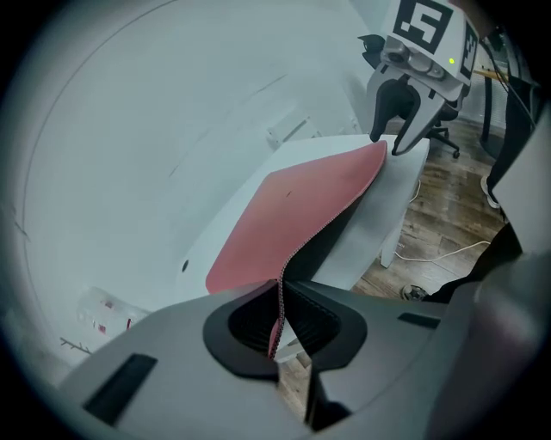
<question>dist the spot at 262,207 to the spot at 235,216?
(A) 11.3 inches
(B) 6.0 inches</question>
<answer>(B)</answer>
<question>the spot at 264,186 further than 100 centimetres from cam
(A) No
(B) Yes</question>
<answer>(A)</answer>
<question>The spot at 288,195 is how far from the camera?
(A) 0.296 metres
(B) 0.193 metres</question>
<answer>(A)</answer>
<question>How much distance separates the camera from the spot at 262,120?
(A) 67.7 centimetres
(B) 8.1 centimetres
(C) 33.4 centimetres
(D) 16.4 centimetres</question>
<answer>(A)</answer>
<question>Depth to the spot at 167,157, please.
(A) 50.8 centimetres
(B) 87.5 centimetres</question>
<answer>(A)</answer>
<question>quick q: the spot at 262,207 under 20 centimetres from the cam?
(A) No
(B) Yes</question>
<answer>(A)</answer>
